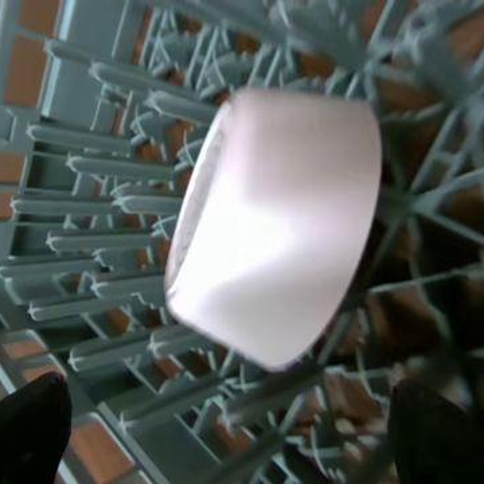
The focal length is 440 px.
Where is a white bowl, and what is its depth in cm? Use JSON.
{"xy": [270, 221], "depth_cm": 16.1}
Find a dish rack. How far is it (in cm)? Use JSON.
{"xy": [42, 202], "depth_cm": 36.5}
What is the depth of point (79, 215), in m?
0.371
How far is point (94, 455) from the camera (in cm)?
26.4
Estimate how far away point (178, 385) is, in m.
0.318
